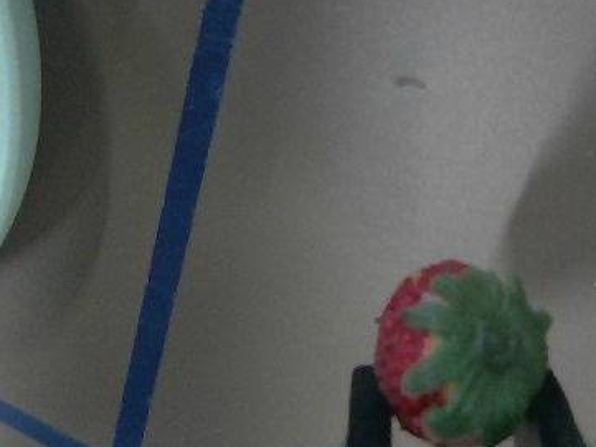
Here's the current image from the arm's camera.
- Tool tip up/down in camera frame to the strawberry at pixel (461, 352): up
